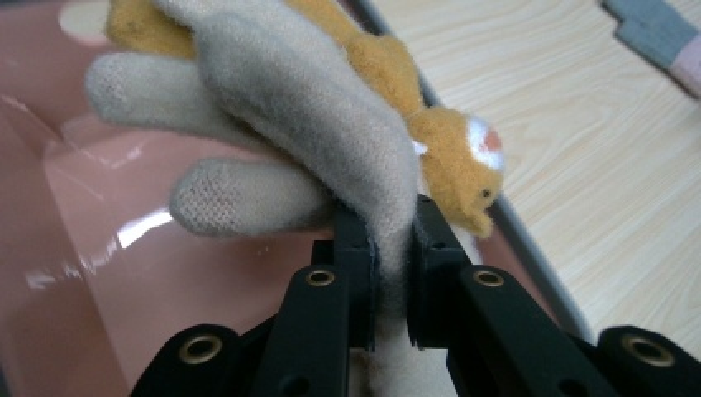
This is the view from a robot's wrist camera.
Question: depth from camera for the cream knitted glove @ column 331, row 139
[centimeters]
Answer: 8.5

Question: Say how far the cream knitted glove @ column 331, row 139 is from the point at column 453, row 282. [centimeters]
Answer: 4.2

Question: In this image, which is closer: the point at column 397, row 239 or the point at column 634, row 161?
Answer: point at column 397, row 239

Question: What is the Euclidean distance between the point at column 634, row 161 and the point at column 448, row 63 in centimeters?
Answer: 19.3

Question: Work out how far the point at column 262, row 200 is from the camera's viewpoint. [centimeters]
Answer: 9.5

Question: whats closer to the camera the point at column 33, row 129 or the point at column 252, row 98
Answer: point at column 252, row 98

